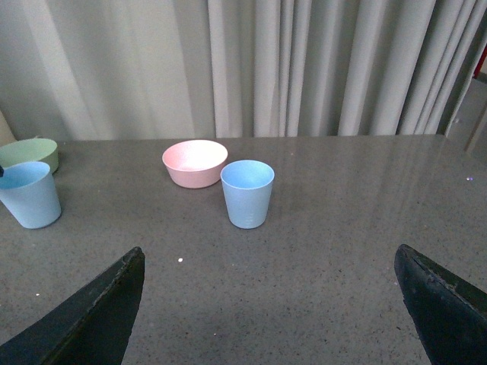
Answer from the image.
Say how far the tool tip is from the cup at (247, 179). Use inches.
Answer:
14.7 inches.
